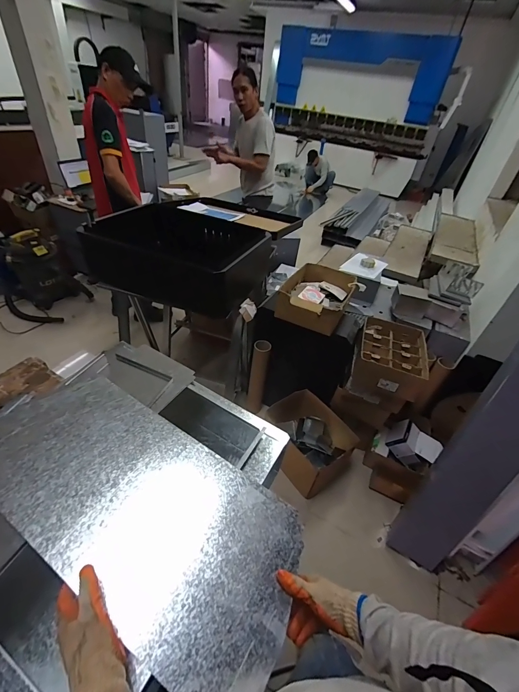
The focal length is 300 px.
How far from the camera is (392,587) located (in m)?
1.302

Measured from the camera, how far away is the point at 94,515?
22.30 inches

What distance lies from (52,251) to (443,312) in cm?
276.6

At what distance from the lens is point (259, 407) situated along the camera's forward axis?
1.829 metres

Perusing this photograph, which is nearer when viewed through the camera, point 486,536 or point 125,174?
point 486,536

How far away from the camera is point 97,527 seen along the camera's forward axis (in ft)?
1.821

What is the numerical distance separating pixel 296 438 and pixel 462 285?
1.186 meters

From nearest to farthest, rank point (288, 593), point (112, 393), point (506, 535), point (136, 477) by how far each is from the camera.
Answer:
point (288, 593)
point (136, 477)
point (112, 393)
point (506, 535)

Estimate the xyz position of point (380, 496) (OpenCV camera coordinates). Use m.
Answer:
(0.618, 0.771, 1.549)

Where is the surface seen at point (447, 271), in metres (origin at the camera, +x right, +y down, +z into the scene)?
(1.095, -0.436, 1.760)

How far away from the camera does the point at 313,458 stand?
1583mm

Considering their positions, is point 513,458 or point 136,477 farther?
point 513,458

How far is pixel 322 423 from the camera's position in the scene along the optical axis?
1610 millimetres

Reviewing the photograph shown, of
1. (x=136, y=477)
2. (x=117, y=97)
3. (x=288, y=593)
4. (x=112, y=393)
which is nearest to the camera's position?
(x=288, y=593)

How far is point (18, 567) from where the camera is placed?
69.9 cm

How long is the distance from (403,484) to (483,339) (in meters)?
0.821

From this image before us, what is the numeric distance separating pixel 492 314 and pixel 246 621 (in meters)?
1.547

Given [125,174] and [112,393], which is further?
[125,174]

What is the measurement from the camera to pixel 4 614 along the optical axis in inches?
25.45

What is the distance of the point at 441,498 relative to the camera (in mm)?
1518

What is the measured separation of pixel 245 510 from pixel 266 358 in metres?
1.056

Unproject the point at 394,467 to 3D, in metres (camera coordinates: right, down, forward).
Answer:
(0.714, 0.638, 1.591)

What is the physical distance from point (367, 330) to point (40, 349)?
2.279m
